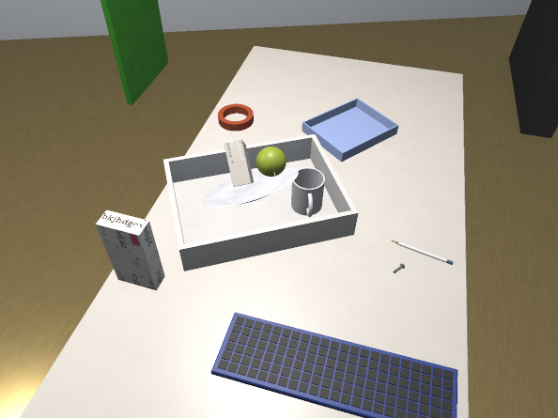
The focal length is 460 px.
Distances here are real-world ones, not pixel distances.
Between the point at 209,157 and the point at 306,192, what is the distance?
0.912 ft

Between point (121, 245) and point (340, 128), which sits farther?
point (340, 128)

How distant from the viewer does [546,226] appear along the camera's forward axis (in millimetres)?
2023

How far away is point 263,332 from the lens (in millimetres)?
894

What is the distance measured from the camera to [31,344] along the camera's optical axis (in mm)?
1610

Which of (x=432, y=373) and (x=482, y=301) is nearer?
(x=432, y=373)

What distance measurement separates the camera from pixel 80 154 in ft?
7.630

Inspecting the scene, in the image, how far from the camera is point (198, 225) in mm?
1103

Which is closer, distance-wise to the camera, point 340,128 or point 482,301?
point 340,128

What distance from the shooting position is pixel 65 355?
87.5cm

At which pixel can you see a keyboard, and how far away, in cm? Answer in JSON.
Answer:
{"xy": [341, 376], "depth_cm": 83.6}

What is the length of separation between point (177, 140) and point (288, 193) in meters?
1.388

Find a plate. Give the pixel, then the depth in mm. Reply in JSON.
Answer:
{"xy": [249, 192], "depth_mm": 1100}

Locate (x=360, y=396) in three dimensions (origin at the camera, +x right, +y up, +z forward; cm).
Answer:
(14.2, -32.9, 81.2)

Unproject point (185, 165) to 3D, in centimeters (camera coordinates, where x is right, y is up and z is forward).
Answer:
(-23.7, 11.0, 117.7)

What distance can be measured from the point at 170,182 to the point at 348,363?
574 millimetres

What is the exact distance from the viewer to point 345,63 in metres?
1.649

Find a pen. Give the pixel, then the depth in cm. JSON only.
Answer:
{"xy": [424, 252], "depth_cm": 104.9}

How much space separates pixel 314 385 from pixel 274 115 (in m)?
0.855

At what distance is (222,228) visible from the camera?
1.097 m
